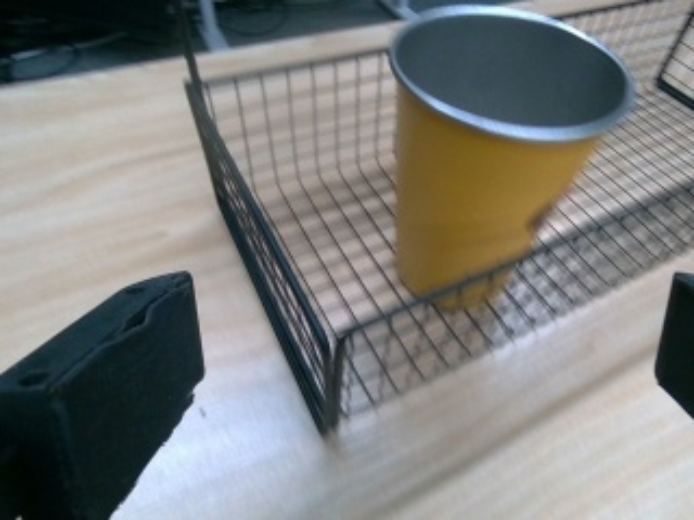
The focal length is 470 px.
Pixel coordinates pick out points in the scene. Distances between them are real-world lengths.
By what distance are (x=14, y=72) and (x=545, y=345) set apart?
5.756 feet

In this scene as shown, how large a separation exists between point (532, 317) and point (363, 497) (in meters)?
0.117

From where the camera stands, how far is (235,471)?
0.183 meters

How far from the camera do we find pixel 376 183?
0.285 metres

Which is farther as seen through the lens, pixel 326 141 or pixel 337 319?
pixel 326 141

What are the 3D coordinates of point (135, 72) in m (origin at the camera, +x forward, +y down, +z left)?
(0.355, -0.137, 0.154)

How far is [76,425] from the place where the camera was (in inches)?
2.36

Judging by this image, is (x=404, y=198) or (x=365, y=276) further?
(x=365, y=276)

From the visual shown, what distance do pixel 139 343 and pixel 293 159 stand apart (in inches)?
9.43

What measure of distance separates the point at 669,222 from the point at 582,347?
118 mm

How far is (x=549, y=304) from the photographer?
23.2 cm

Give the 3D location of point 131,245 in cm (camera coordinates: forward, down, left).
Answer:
(25.2, -0.7, 11.1)

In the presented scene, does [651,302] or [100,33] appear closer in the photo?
[651,302]

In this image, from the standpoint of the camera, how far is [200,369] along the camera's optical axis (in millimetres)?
88

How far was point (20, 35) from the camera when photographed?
5.217ft

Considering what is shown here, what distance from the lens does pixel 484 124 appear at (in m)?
0.136

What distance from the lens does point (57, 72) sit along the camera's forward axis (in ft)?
4.842

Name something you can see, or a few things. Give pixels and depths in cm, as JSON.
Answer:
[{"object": "cup", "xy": [502, 152], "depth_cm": 14.1}]
